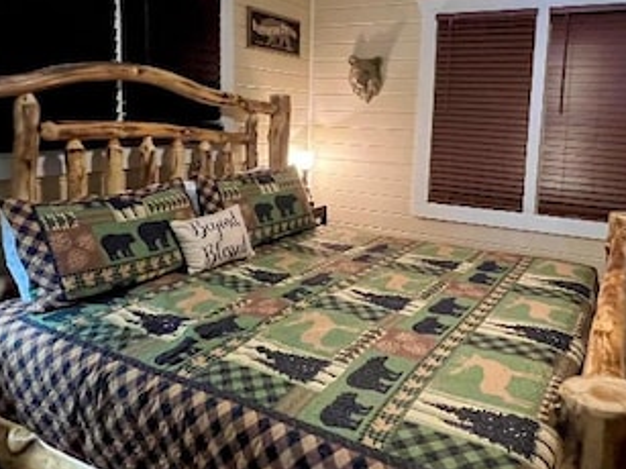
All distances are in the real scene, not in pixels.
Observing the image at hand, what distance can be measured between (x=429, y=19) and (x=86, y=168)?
2426 mm

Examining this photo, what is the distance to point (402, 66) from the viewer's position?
3.76 metres

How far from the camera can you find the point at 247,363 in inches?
64.4

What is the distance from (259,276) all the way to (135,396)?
0.89 metres

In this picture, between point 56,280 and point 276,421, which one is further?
point 56,280

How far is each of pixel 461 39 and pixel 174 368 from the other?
291 cm

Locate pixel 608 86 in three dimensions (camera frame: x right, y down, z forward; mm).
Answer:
(1834, -914, 3080)

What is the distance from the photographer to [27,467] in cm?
195

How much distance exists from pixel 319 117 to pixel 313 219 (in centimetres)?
123

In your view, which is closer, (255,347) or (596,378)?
(596,378)

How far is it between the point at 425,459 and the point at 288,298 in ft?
3.36

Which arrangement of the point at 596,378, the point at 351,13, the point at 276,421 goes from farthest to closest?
the point at 351,13, the point at 276,421, the point at 596,378

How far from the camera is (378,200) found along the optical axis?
4.08 meters

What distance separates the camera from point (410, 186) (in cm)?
392

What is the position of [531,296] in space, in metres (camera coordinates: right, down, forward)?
(0.89, 0.24, 2.13)

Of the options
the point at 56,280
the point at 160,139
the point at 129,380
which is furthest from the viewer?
the point at 160,139

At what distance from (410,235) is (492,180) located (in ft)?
2.43

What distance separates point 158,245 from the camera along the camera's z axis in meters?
2.37

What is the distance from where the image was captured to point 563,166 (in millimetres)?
3323

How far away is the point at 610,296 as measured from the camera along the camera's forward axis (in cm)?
157

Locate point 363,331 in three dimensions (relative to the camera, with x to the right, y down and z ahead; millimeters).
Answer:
(184, 313, 1842)

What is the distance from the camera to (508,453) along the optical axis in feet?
3.92

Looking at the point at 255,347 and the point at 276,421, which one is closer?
the point at 276,421
